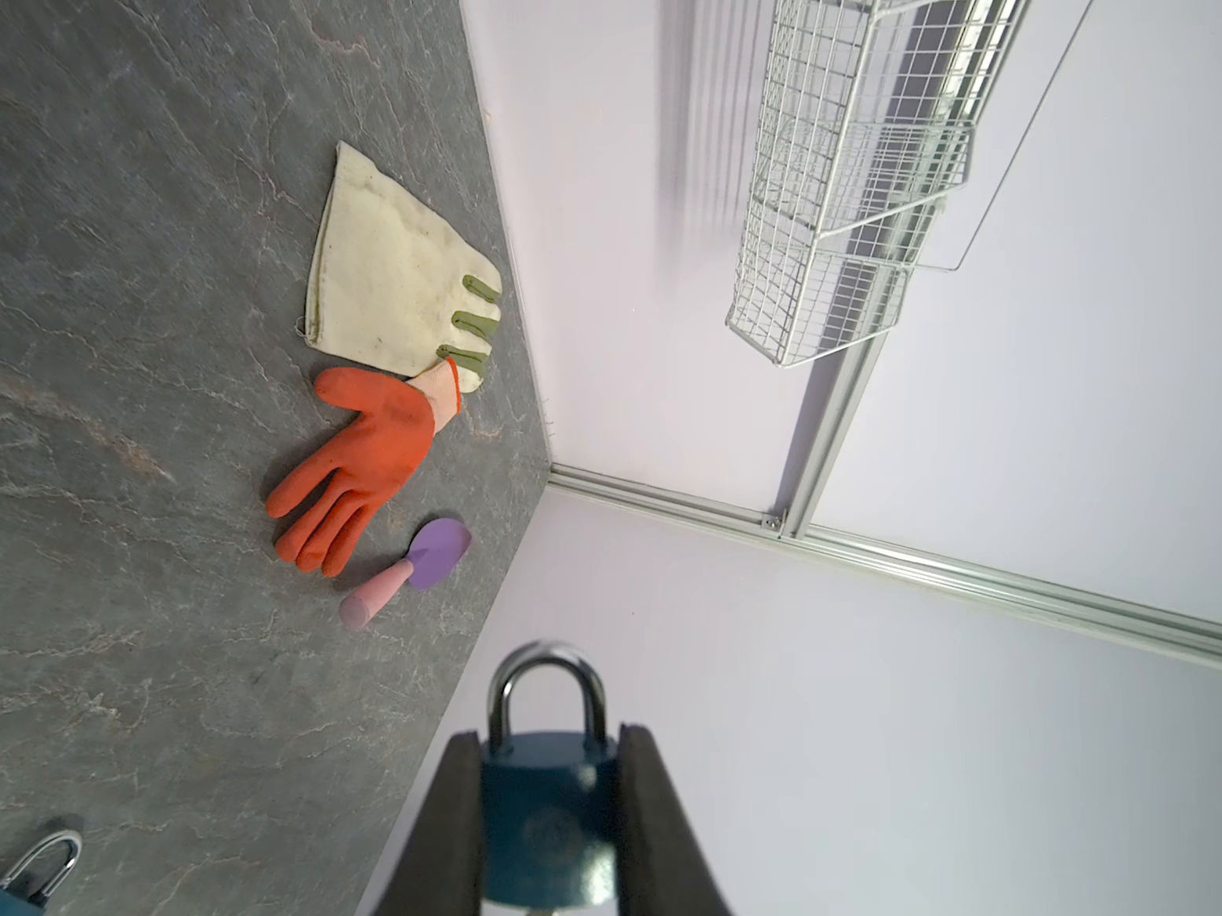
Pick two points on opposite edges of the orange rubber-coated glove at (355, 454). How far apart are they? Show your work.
Real size: about 15.4 cm
Opposite edges: (308, 571), (388, 376)
Size in pixels = sqrt((388 - 308)^2 + (571 - 376)^2) = 211 px
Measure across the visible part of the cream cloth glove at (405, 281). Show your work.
Real size: about 12.9 cm
Opposite edges: (382, 369), (426, 206)
Size in pixels = sqrt((426 - 382)^2 + (369 - 206)^2) = 169 px
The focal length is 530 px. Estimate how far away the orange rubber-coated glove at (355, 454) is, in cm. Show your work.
Depth = focal length * real size / size in pixels = 530 * 15.4 / 211 = 38.7 cm
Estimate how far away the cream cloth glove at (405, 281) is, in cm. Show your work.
Depth = focal length * real size / size in pixels = 530 * 12.9 / 169 = 40.5 cm
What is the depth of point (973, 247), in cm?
44.8
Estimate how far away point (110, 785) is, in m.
0.296
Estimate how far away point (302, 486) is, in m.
0.362
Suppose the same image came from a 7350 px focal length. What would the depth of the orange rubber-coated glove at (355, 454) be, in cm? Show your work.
Depth = focal length * real size / size in pixels = 7350 * 15.4 / 211 = 536.4 cm
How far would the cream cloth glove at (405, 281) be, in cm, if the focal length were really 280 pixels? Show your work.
Depth = focal length * real size / size in pixels = 280 * 12.9 / 169 = 21.4 cm
